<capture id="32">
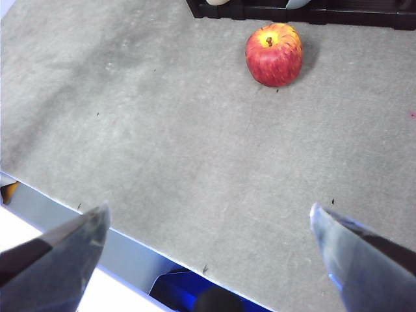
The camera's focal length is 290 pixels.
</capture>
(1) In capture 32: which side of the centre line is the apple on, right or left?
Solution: Right.
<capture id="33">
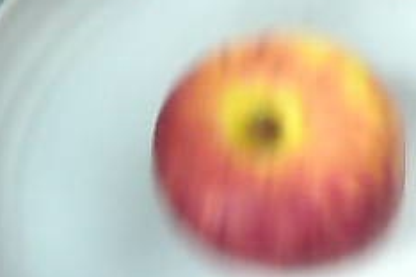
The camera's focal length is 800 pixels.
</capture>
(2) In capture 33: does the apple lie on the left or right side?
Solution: Right.
